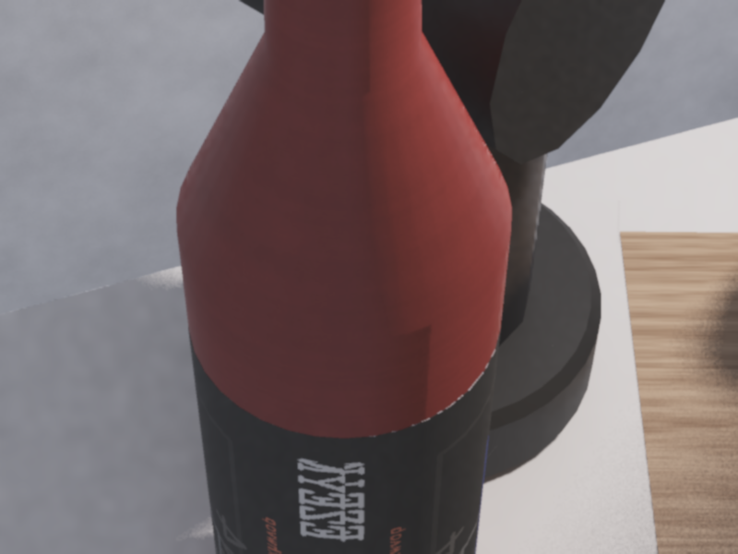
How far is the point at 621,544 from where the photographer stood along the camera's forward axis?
1.766 ft

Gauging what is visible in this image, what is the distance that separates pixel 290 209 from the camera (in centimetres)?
34.4

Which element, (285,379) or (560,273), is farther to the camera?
(560,273)

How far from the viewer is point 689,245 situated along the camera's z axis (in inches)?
24.37

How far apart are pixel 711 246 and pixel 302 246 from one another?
306mm

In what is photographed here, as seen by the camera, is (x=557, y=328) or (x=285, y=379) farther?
(x=557, y=328)

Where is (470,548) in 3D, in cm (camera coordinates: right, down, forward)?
(2.8, 7.5, 46.5)

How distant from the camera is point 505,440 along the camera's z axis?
0.537m

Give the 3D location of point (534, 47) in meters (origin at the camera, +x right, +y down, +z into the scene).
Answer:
(0.040, -0.056, 0.409)

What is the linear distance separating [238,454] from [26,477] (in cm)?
17.0

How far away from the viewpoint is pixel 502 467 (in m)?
0.549

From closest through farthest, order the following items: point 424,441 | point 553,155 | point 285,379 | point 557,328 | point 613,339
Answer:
1. point 285,379
2. point 424,441
3. point 557,328
4. point 613,339
5. point 553,155

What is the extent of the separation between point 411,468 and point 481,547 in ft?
0.479

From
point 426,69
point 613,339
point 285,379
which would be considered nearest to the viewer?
point 426,69

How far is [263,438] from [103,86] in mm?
632

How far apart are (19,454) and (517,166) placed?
0.654 feet

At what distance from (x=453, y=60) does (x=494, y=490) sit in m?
0.191

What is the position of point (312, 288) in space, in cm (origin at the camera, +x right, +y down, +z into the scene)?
(-1.2, 0.2, 35.0)

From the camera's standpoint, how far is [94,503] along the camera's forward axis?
0.546 metres

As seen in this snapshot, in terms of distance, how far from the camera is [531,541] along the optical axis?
1.767ft

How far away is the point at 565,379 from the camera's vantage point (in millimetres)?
539

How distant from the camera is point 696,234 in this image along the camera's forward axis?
62.2 cm
